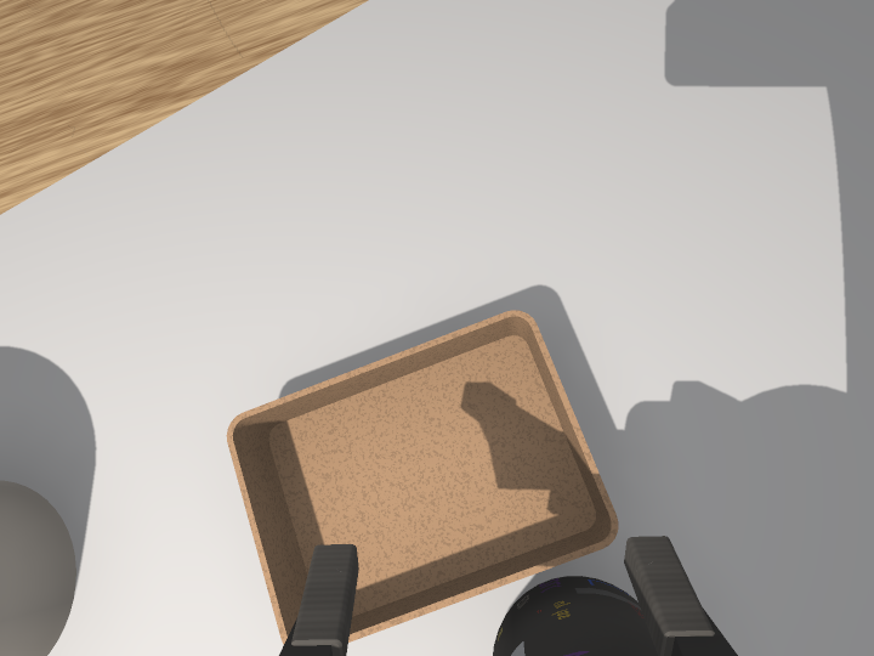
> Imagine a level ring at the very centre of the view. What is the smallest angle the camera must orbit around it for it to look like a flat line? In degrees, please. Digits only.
76
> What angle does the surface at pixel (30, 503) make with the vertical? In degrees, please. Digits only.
2
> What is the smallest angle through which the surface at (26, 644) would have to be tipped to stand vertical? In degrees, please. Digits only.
1
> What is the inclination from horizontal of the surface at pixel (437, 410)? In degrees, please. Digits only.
0
